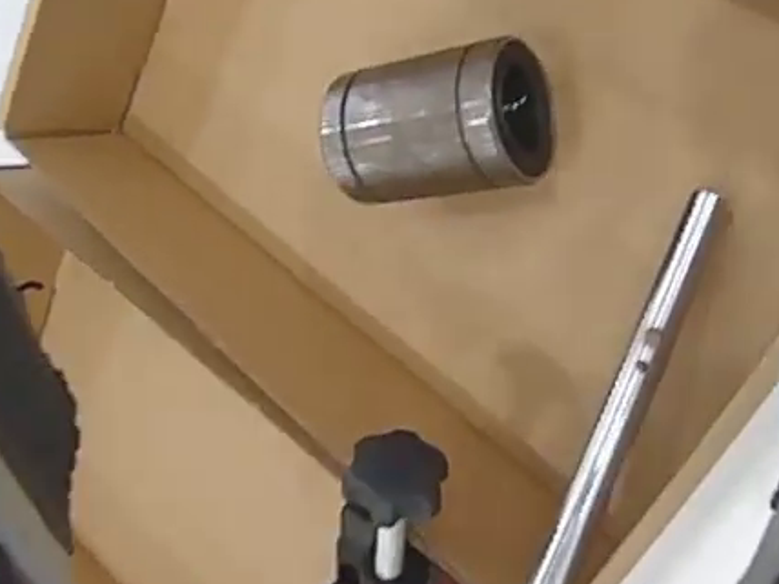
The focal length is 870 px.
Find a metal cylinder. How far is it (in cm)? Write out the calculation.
Pixel: (435, 117)
Endpoints: (320, 137), (552, 106)
Apparent size = sqrt((552 - 320)^2 + (137 - 106)^2) = 234 px
True size ≈ 8.3 cm
Depth = focal length * true size / apparent size = 870 * 8.3 / 234 = 30.9 cm
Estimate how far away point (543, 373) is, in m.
0.33
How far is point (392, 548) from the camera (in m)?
0.28
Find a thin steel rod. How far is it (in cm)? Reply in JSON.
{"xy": [616, 408], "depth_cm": 27.7}
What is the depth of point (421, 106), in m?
0.29
